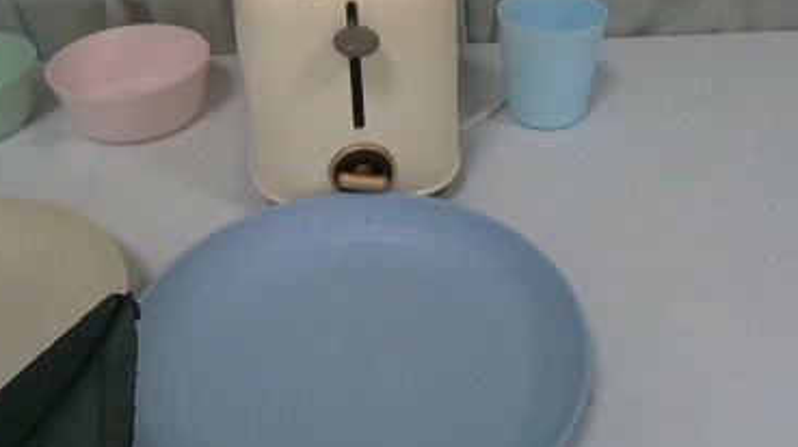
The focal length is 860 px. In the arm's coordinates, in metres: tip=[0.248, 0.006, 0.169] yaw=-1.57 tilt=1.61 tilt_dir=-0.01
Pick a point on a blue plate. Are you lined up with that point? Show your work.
Blue plate: pixel (362, 363)
Going straight down, the gripper lands: below the picture
Error right in the picture ≈ -0.027 m
Error up in the picture ≈ 0.243 m
Picture right, in the arm's axes = (cos(yaw), sin(yaw)) = (cos(-1.57), sin(-1.57)) = (0.001, -1.000)
Picture up, in the arm's axes = (-sin(yaw), cos(yaw)) = (1.000, 0.001)
Move = error right · picture right + error up · picture up = -0.027 · (0.001, -1.000) + 0.243 · (1.000, 0.001) = (0.243, 0.027) m
Target = tip + move = (0.248, 0.006) + (0.243, 0.027) = (0.491, 0.033) m
Length of the move = √(0.243² + 0.027²) = 0.244 m
Lined up (within 0.02 m)? 0.244 ≥ 0.02, so no
